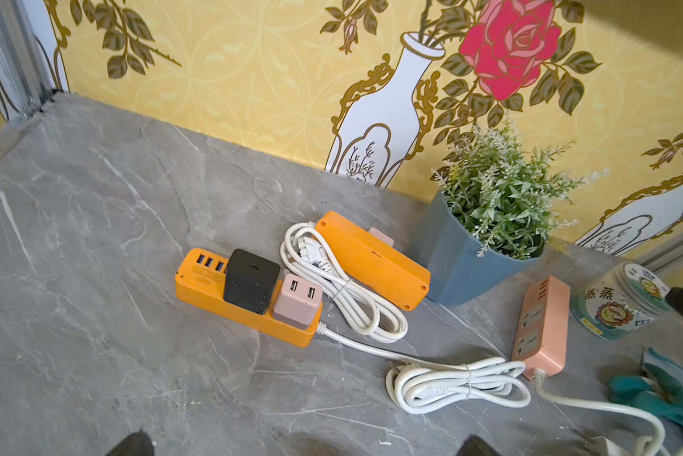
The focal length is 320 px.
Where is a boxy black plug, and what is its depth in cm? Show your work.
Position in the image: (252, 279)
Edge pixels: (239, 307), (259, 256)
Span in pixels = √((259 - 239)² + (307 - 256)²) = 55 px
Physical span ≈ 5.4 cm
Depth = focal length · physical span / span in pixels = 320 · 5.4 / 55 = 31.4 cm
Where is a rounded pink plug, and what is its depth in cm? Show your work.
Position in the image: (297, 303)
Edge pixels: (289, 323), (306, 280)
Span in pixels = √((306 - 289)² + (323 - 280)²) = 46 px
Physical span ≈ 4.5 cm
Depth = focal length · physical span / span in pixels = 320 · 4.5 / 46 = 31.3 cm
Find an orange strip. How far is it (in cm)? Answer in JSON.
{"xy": [197, 287], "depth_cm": 32.8}
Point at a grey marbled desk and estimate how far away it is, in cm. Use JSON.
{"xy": [13, 317], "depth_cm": 29.4}
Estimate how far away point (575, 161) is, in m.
0.535
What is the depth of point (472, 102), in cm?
47.8
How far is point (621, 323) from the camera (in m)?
0.456
